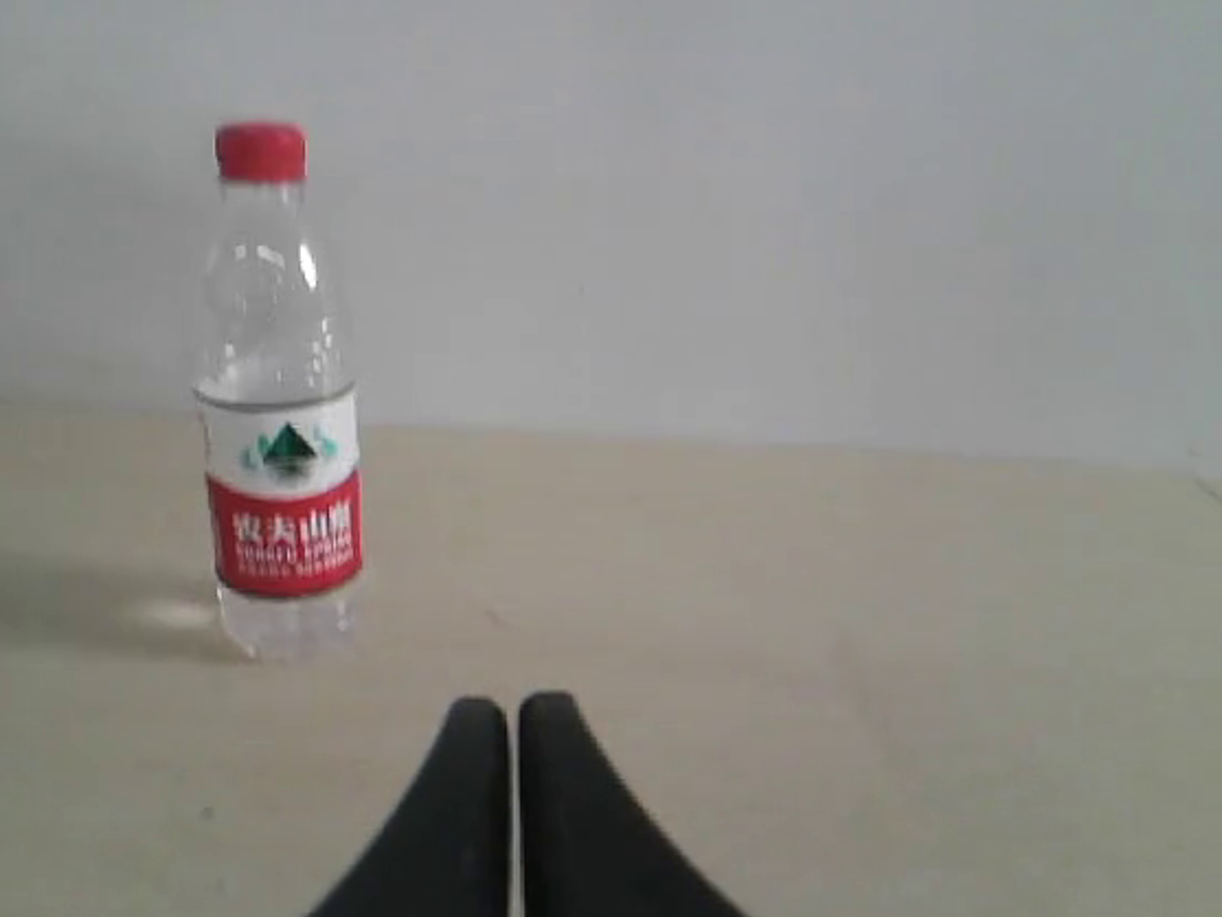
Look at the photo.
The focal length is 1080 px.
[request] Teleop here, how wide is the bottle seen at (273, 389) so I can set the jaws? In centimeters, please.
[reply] Approximately 6.0 centimeters
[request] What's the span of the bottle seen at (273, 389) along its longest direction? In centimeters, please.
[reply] Approximately 21.9 centimeters
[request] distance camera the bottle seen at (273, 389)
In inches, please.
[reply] Approximately 16.9 inches
